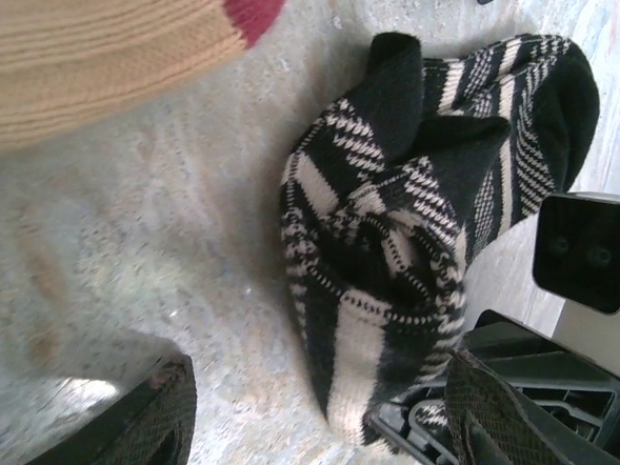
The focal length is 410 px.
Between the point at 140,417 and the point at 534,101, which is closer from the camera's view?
the point at 140,417

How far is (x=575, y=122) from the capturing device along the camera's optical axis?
0.201 m

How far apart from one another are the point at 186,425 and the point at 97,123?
0.064 metres

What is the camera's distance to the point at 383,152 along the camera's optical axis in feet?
0.372

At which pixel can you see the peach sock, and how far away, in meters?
[85, 54], 0.058 meters

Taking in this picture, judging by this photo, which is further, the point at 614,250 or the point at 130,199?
the point at 614,250

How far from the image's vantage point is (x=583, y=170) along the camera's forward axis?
1.103 ft

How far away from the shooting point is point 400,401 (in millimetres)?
127

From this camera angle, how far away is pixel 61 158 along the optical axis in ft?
0.233

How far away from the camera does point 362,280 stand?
0.314ft

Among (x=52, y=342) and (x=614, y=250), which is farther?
(x=614, y=250)

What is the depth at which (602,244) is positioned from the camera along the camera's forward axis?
0.152 metres

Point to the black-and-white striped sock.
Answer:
(422, 222)

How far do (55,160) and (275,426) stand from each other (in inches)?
3.75

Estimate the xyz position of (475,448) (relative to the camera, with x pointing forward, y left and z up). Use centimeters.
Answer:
(8.0, -3.2, -4.2)

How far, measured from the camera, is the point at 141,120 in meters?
0.079

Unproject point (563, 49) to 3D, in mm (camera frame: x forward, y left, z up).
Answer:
(181, -113, 82)

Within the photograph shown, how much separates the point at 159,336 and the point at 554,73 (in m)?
0.195

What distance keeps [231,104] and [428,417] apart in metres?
0.110
